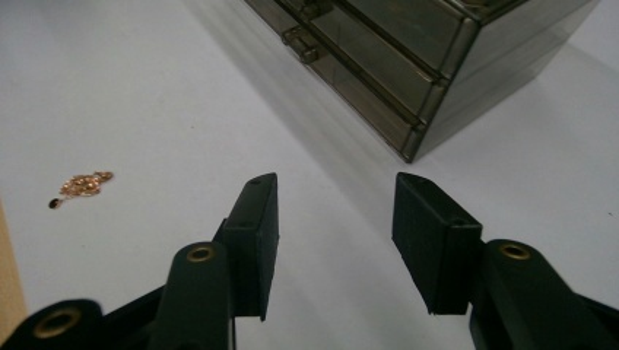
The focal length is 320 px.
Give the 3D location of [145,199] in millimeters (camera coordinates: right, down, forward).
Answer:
(-103, 15, 200)

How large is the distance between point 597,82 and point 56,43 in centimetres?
43.3

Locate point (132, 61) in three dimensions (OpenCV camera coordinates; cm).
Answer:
(-14.3, -9.3, 25.6)

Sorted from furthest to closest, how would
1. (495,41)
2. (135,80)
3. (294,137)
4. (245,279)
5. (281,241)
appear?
(135,80), (294,137), (281,241), (495,41), (245,279)

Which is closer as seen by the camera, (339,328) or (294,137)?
(339,328)

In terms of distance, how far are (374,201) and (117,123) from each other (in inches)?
7.46

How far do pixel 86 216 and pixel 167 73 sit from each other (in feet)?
0.399

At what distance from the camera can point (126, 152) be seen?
8.52 inches

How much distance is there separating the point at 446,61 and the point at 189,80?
18.7cm

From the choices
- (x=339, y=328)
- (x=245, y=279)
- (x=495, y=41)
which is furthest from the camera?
(x=339, y=328)

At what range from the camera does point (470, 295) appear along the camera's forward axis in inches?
2.92

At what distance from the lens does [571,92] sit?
9.01 inches

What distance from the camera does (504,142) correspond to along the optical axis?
0.690ft

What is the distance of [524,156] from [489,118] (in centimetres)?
3.4

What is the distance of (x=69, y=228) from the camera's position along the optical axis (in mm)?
193

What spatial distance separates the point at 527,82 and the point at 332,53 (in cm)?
14.7

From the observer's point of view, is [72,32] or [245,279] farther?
[72,32]

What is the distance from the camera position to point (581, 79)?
0.234 m

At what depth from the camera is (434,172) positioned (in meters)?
0.201

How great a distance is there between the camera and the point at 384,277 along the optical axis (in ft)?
0.570

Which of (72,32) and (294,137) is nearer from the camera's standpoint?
(294,137)

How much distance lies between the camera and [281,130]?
8.69 inches

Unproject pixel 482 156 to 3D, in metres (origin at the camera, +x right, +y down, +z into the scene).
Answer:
(0.114, -0.013, 0.206)
